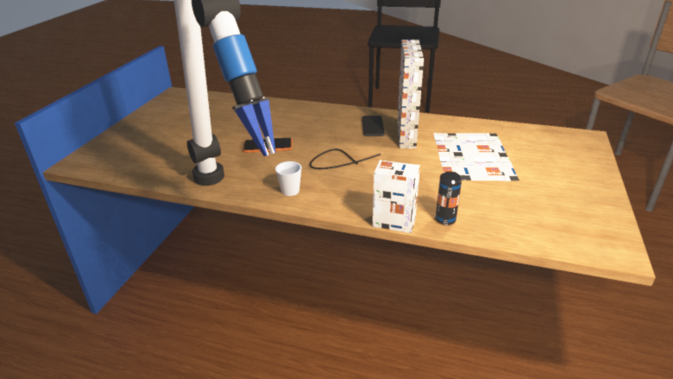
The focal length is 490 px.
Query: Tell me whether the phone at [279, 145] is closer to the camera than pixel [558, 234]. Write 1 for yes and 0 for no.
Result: 0
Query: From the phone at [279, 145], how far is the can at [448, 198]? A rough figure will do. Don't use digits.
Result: sixty-four centimetres
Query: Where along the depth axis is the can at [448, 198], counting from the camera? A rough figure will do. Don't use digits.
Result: one hundred twenty-one centimetres
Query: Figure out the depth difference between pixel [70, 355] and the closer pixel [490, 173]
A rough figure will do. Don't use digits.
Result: twenty-three centimetres
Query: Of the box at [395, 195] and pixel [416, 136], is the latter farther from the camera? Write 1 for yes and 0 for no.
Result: 1
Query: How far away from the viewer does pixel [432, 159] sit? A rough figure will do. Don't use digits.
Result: one hundred fifty-four centimetres
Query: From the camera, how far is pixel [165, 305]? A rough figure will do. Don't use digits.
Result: one hundred eighty-nine centimetres
